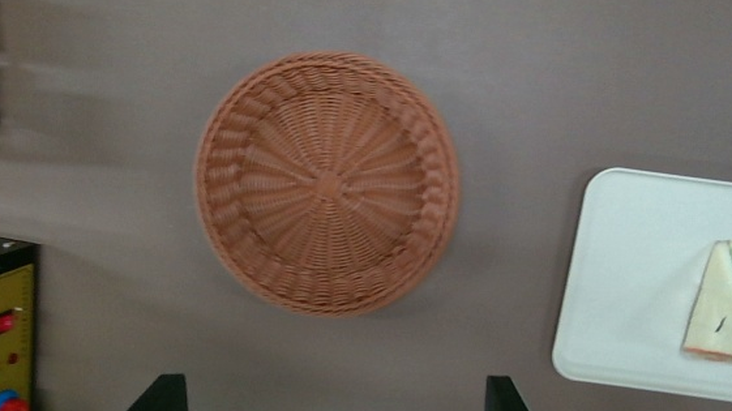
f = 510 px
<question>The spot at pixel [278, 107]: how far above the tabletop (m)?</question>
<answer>0.016</answer>
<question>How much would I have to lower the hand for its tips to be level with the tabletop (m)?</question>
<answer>0.451</answer>
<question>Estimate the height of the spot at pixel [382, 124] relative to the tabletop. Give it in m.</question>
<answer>0.016</answer>
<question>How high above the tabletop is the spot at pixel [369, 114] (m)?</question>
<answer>0.015</answer>
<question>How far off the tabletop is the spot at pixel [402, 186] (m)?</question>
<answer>0.015</answer>
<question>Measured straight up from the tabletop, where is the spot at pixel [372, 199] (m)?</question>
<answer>0.015</answer>
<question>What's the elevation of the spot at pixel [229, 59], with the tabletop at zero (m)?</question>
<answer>0.000</answer>
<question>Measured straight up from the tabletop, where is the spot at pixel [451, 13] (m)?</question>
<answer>0.000</answer>
